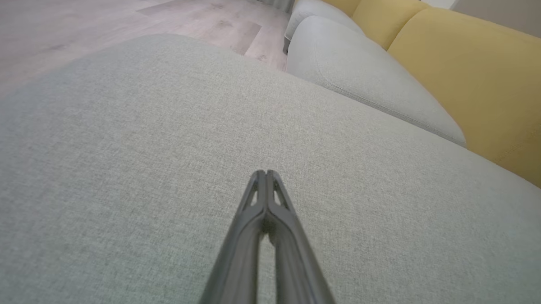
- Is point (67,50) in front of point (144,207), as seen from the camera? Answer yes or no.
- No.
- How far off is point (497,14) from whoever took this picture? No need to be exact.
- 1165 millimeters.
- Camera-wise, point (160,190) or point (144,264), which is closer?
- Point (144,264).
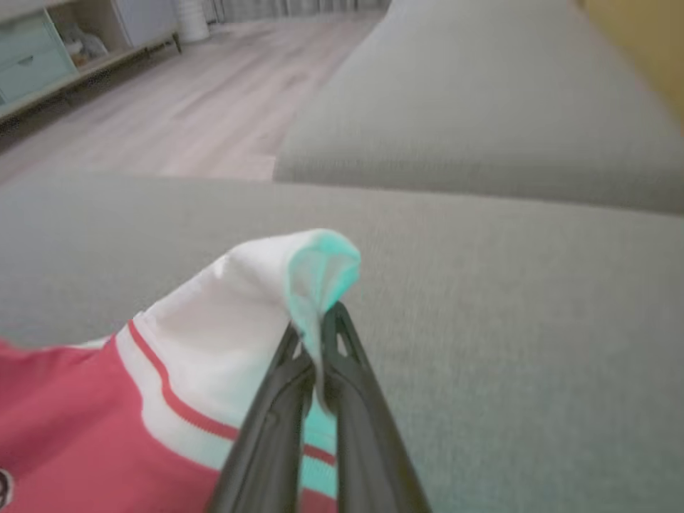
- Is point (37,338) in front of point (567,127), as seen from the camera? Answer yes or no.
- Yes.
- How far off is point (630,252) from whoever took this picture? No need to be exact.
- 252 millimeters.
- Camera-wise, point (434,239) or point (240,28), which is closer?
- Point (434,239).
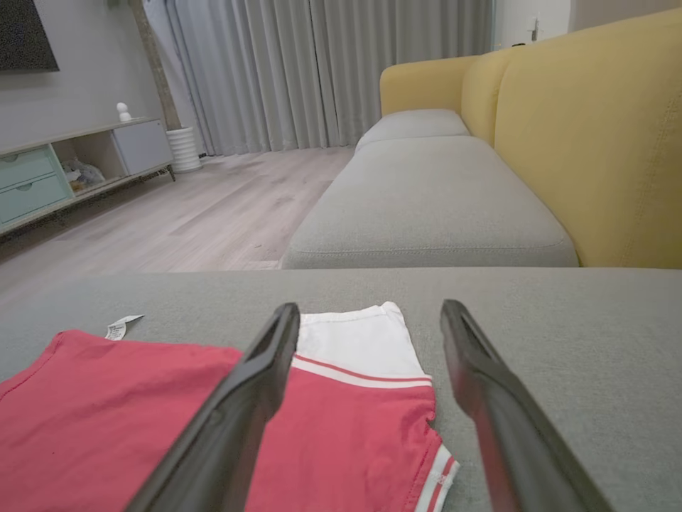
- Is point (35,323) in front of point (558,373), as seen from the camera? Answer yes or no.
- No.
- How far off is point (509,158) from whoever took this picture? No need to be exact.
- 1202 millimeters.
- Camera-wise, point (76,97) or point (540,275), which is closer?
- Point (540,275).
